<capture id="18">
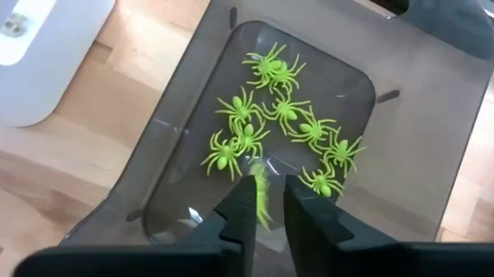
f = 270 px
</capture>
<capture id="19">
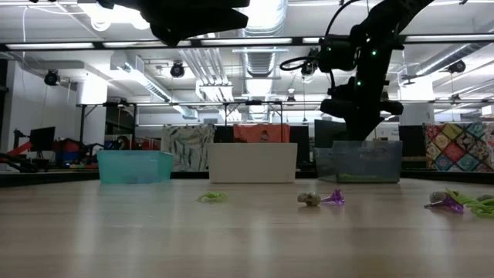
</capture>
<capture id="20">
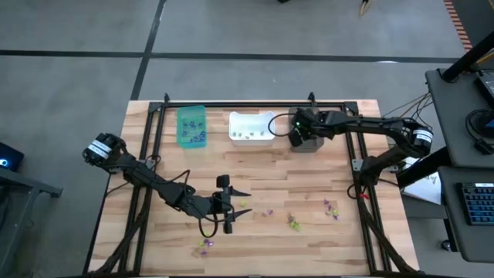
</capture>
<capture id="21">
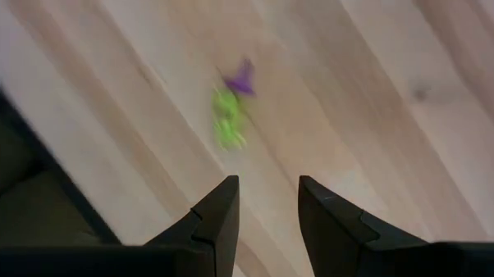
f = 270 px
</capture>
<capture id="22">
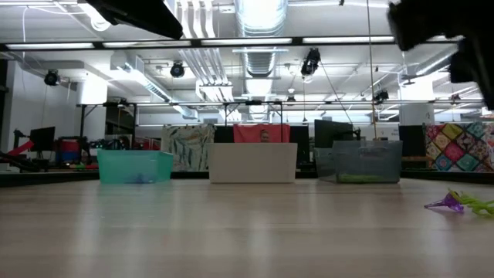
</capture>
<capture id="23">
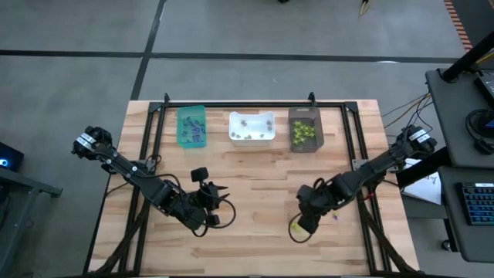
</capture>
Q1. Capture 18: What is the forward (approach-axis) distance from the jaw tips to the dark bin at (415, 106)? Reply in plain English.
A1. In the gripper's forward direction, the gap from the tips to the dark bin at (415, 106) measures 9.9 cm.

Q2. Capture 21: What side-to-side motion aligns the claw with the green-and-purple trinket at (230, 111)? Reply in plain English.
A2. The horizontal offset in the image from the tool tip to the green-and-purple trinket at (230, 111) is 2.5 cm left.

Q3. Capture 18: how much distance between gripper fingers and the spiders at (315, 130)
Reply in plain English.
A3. The gap between the jaw tips and the spiders at (315, 130) is about 8.9 cm.

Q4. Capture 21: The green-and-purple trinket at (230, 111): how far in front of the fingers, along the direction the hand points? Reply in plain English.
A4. The approach depth from the fingertips to the green-and-purple trinket at (230, 111) is about 9.1 cm.

